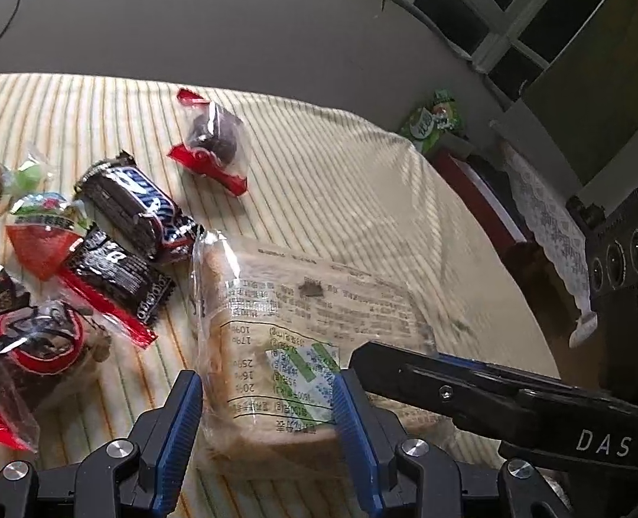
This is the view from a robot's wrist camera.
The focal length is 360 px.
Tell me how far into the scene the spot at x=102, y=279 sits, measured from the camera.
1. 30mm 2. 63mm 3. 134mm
3
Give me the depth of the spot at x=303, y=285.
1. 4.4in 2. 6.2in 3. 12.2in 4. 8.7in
2
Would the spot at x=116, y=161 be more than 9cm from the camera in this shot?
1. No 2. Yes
2
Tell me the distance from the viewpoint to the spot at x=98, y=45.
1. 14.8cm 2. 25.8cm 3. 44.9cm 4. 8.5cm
3
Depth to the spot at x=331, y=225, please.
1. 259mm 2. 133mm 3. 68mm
1
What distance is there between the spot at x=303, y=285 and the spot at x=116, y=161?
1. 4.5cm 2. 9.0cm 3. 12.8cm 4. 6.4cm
3
